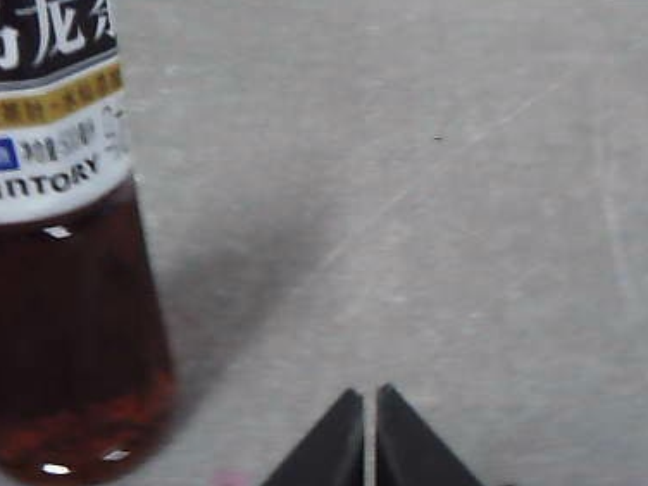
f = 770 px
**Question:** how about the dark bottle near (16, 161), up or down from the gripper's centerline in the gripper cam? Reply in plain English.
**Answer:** Move the hand up.

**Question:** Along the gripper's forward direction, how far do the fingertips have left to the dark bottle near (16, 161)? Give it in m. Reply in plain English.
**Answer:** About 0.07 metres along the axis.

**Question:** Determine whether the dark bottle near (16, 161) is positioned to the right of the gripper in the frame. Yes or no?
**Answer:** No.

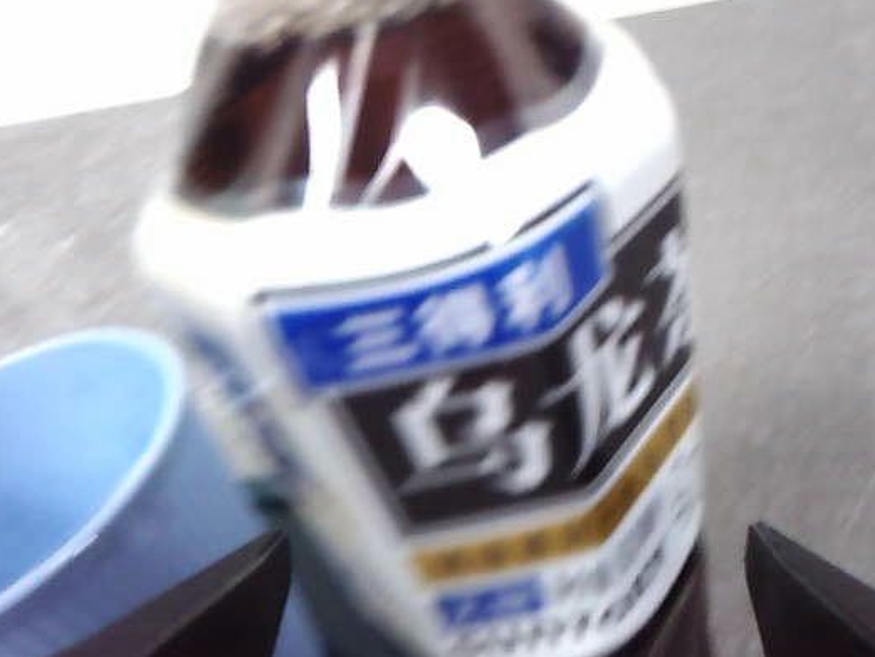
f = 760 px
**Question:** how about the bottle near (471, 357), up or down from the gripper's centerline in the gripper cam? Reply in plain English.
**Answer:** Move the hand up.

